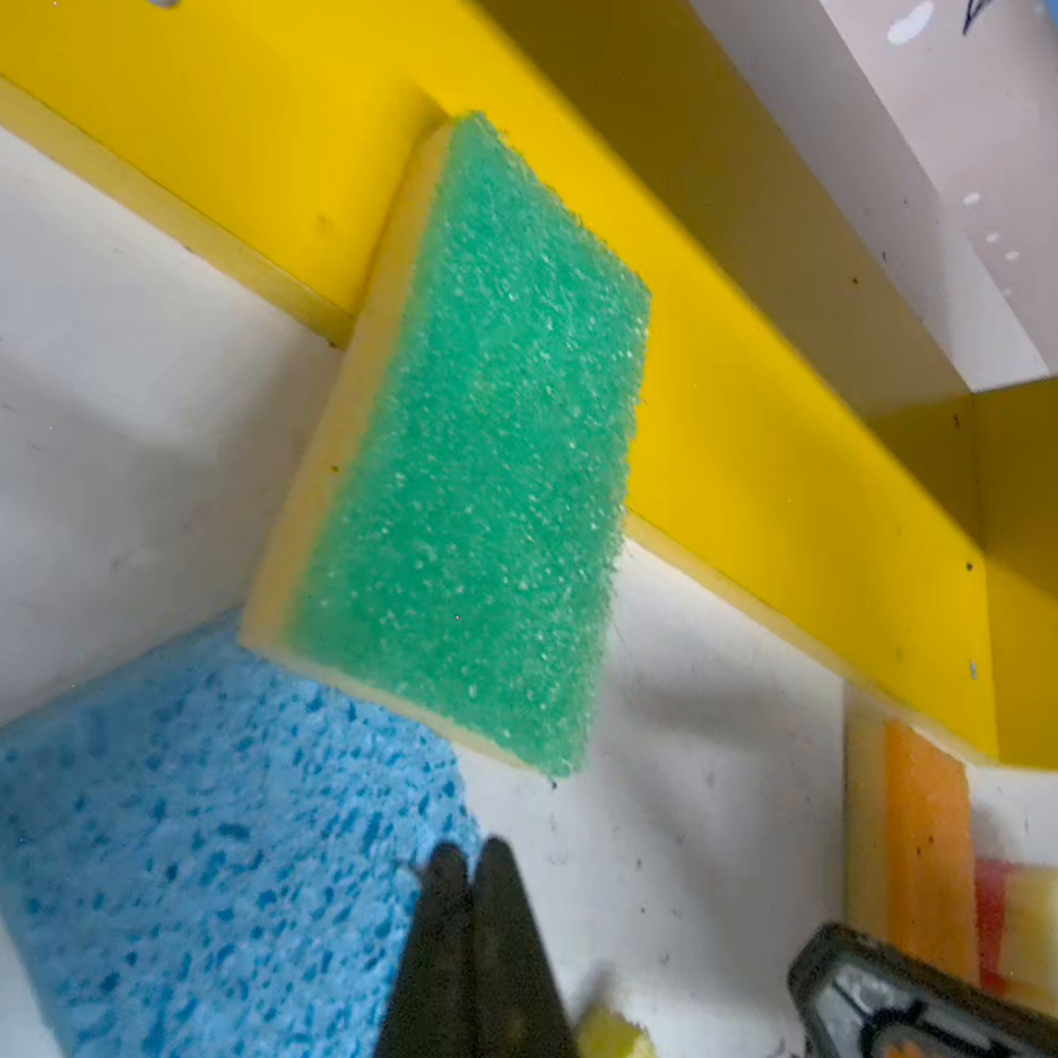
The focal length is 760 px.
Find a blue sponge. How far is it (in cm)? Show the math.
Position in the image: (202, 818)
Edge pixels: (32, 977), (460, 799)
Size in the image = √((460 − 32)² + (977 − 799)²) = 464 px
Actual size ≈ 7.5 cm
Depth = focal length × actual size ÷ size in the image = 760 × 7.5 ÷ 464 = 12.3 cm
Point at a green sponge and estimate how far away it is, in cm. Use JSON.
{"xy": [436, 574], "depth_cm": 13.8}
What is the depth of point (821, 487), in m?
0.298
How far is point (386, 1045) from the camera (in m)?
0.065
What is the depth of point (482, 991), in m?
0.069
